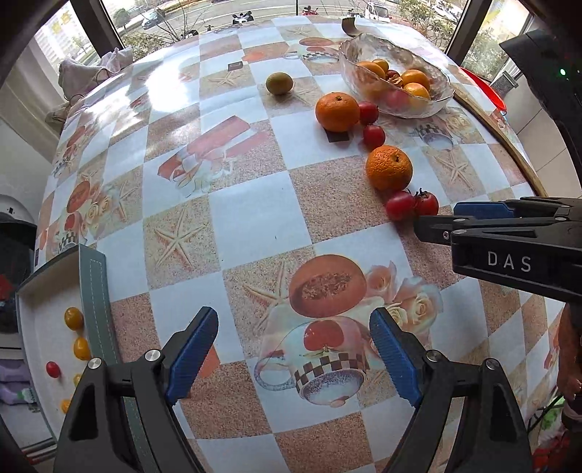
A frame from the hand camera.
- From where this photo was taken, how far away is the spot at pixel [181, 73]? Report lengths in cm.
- 21.7 centimeters.
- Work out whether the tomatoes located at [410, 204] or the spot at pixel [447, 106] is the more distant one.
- The spot at pixel [447, 106].
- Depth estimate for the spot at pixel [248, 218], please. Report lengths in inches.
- 6.3 inches.
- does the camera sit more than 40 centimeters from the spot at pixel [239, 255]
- No.
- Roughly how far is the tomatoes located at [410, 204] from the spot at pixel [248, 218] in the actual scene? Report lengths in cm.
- 11.7 centimeters.
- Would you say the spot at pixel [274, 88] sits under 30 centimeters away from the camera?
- Yes.
